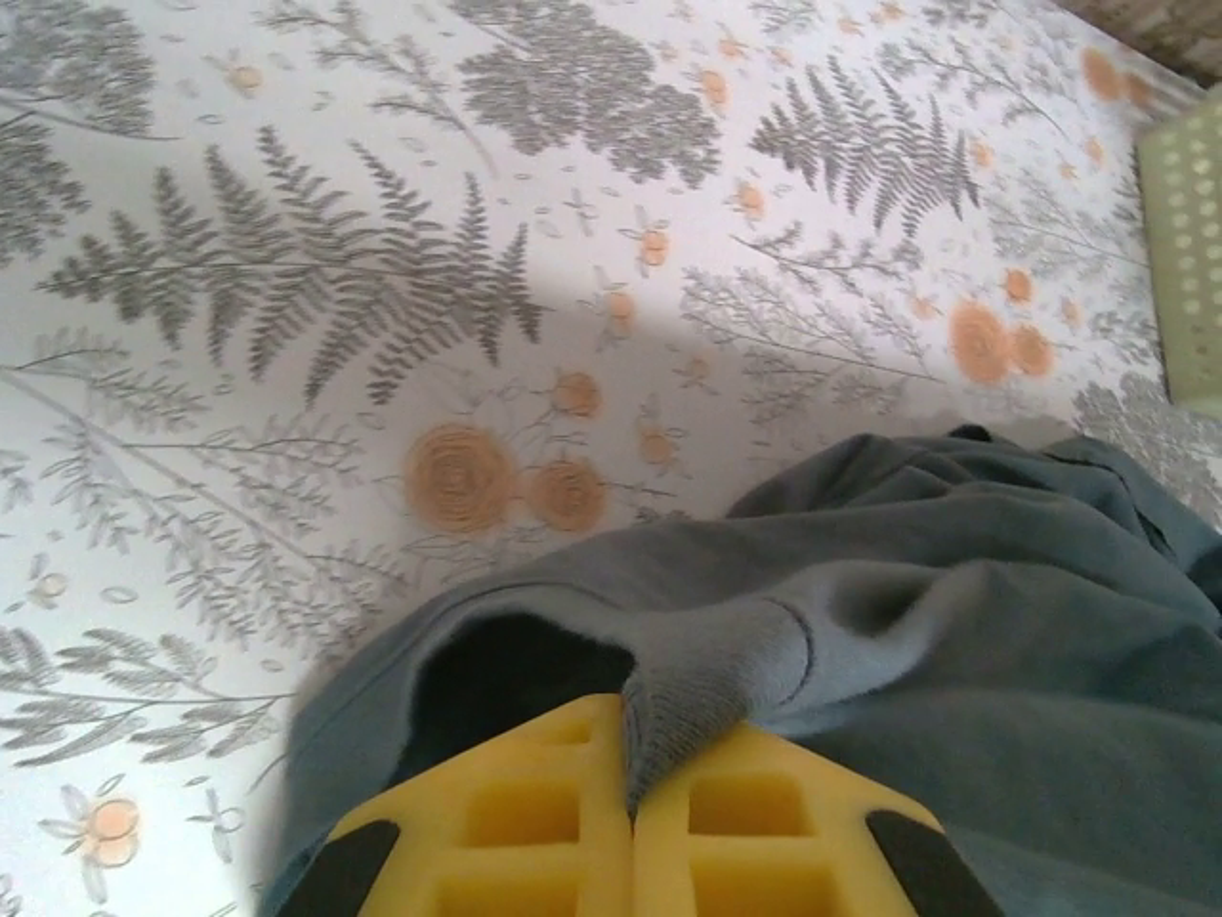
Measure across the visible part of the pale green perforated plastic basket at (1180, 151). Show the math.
Physical size ≈ 18.6 cm
Edges: (1179, 117), (1179, 404)
Size in pixels = 404 - 117 = 287 px
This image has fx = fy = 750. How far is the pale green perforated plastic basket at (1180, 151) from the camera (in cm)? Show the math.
Depth = focal length · physical size / size in pixels = 750 · 18.6 / 287 = 48.6 cm
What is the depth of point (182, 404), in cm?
23.1
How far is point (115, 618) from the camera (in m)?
0.213
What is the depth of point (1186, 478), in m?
0.456
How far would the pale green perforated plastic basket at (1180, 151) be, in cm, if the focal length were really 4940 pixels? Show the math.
Depth = focal length · physical size / size in pixels = 4940 · 18.6 / 287 = 320.2 cm
